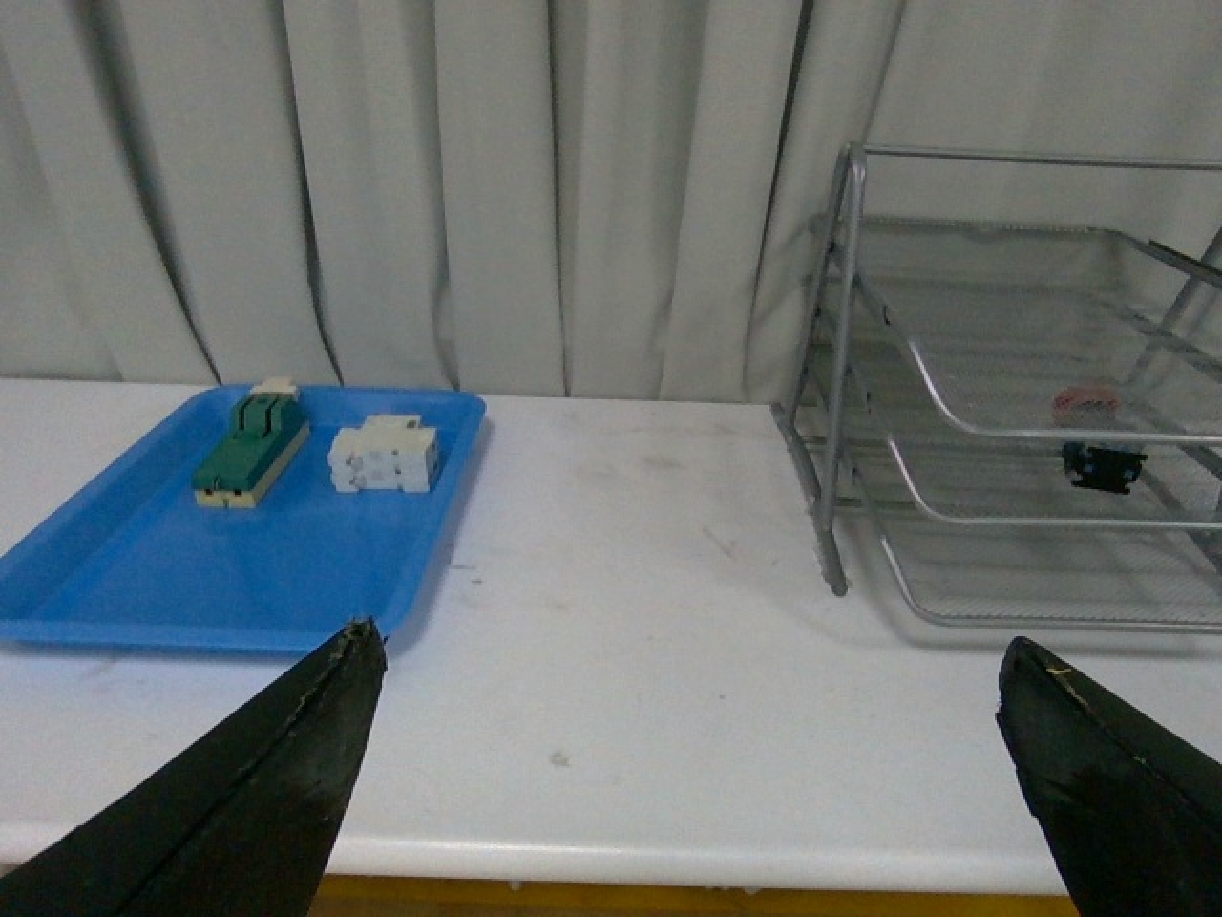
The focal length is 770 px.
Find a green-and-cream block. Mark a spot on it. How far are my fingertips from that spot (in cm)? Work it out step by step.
Where the fingertips would meet: at (677, 630), depth ≈ 10.2 cm
Green-and-cream block: at (251, 447), depth ≈ 58.8 cm
Forward = object depth − fingertip depth = 58.8 − 10.2 = 48.6 cm
Right of the fingertips ≈ -28.7 cm
Down from the fingertips ≈ -3.8 cm
Distance = √(forward² + right² + down²) = √(48.6² + (-28.7)² + (-3.8)²) = 56.6 cm
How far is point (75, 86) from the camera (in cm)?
57.6
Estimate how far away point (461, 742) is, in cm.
39.7
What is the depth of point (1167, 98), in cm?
58.4
